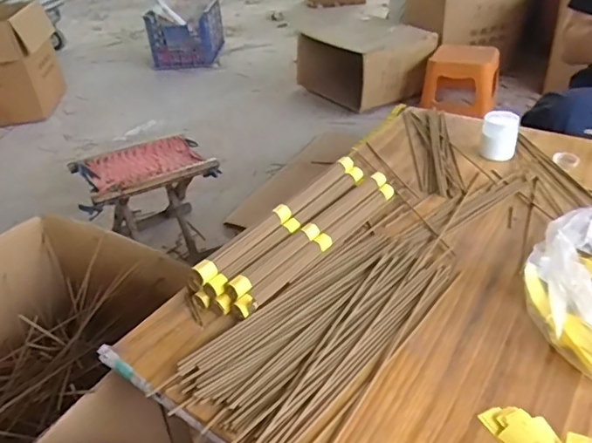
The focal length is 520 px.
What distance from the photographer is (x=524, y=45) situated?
2.29 metres

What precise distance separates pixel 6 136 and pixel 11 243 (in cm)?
140.1

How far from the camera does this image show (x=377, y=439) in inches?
18.50

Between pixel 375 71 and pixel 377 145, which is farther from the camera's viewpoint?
pixel 375 71

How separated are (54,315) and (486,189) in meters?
0.77

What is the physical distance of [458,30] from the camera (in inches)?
83.32

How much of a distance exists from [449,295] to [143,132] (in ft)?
5.29

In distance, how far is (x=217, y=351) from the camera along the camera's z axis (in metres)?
0.55

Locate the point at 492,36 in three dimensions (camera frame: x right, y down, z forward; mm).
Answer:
(839, -791, 2217)

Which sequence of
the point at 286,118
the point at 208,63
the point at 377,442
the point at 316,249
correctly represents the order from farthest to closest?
the point at 208,63
the point at 286,118
the point at 316,249
the point at 377,442

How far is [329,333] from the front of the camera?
562mm

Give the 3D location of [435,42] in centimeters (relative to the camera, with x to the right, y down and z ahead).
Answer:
(53.9, -69.4, 201.1)

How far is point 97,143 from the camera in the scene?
6.417 ft

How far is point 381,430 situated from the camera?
1.563ft

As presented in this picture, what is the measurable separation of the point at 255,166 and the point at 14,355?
1.05 meters

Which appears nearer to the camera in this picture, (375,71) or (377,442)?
(377,442)

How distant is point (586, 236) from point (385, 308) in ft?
0.83

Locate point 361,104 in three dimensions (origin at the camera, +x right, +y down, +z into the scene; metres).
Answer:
(0.254, -0.452, 2.003)

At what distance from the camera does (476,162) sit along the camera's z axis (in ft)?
2.80

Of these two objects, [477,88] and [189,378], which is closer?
[189,378]

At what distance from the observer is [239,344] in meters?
0.56

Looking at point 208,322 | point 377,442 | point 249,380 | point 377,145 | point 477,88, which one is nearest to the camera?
point 377,442

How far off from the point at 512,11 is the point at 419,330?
2068 mm
